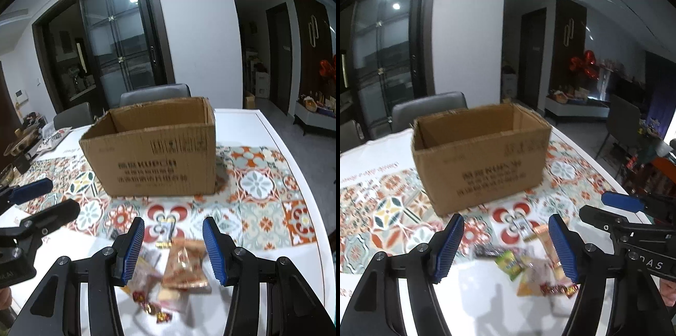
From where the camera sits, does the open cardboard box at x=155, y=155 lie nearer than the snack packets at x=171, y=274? No.
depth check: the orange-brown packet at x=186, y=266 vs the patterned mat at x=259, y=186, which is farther The patterned mat.
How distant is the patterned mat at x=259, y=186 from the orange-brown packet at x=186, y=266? 22.5 cm.
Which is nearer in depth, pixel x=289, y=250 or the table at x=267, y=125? Pixel x=289, y=250.
